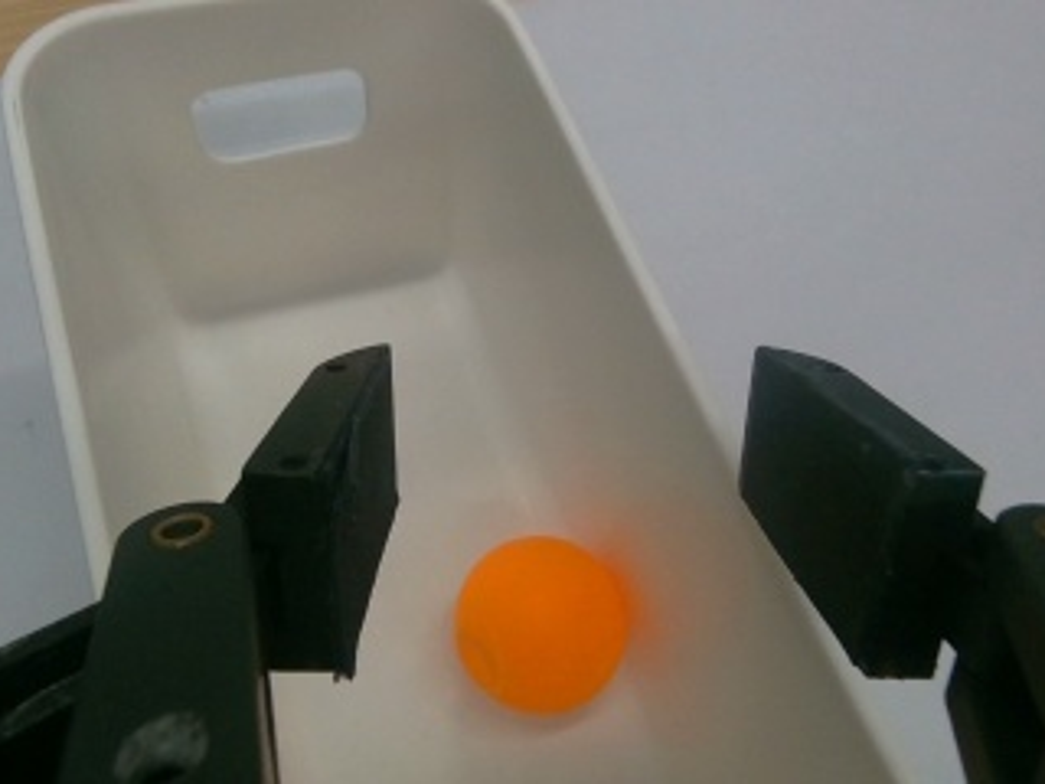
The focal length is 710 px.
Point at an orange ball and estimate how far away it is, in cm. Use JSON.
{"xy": [543, 625], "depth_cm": 17.5}
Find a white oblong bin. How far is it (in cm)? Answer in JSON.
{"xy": [298, 279], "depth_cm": 21.3}
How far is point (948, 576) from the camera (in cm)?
6.8
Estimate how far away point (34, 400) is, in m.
0.206
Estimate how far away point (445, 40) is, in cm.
16.2
